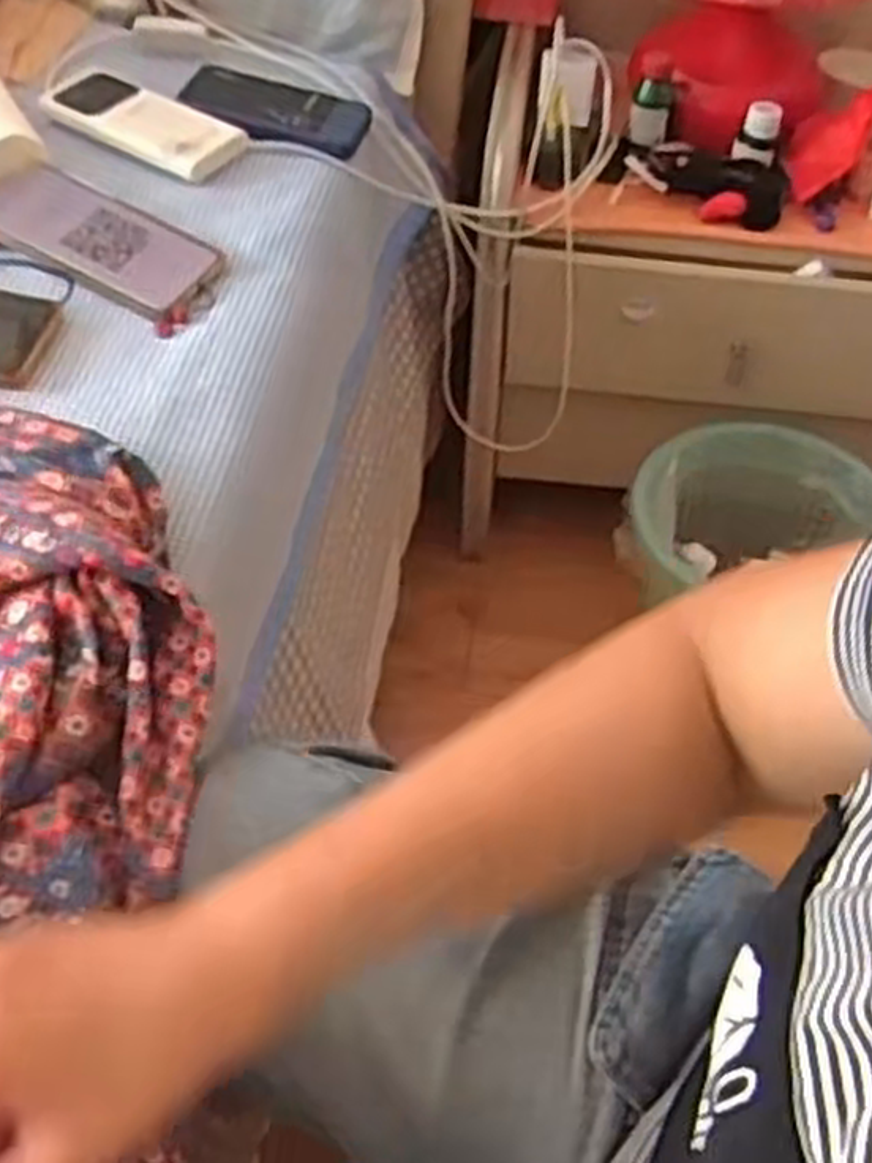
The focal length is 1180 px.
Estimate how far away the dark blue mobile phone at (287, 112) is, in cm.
93.7
